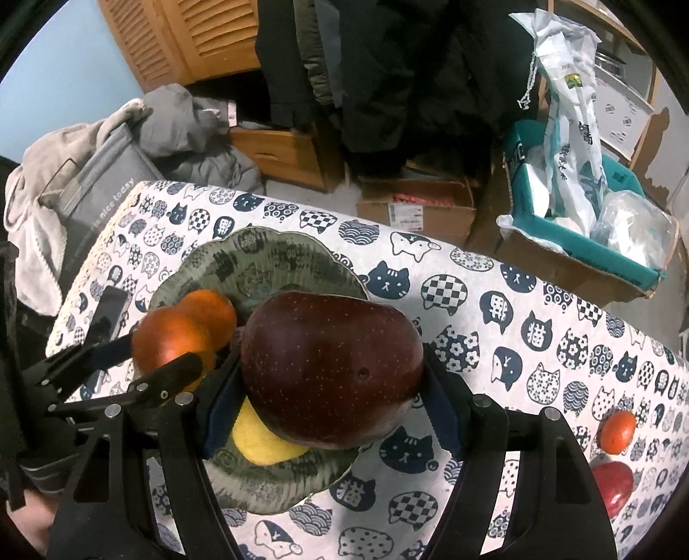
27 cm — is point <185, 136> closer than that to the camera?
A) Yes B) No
B

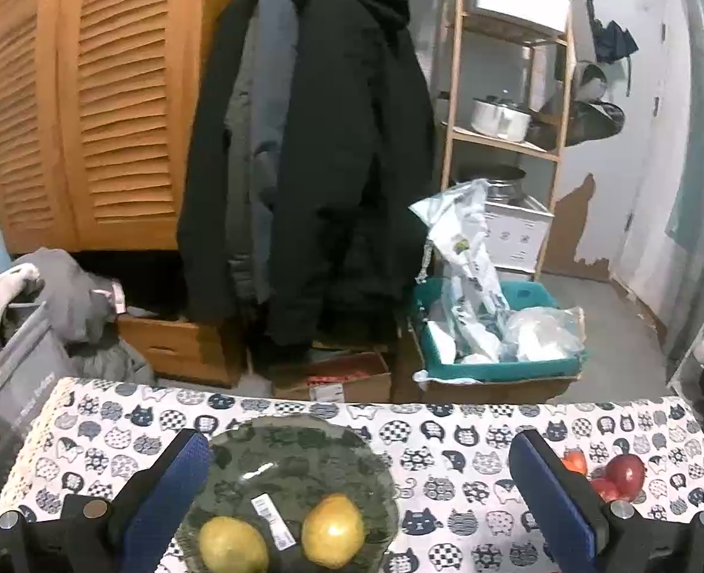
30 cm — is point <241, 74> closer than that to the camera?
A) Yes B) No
B

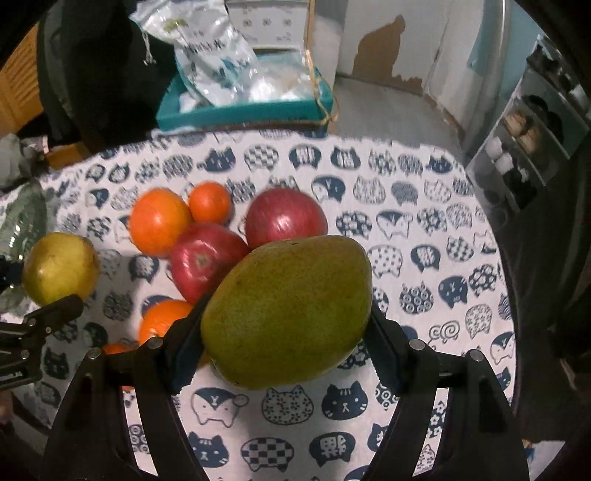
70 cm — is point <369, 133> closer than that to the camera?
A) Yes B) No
B

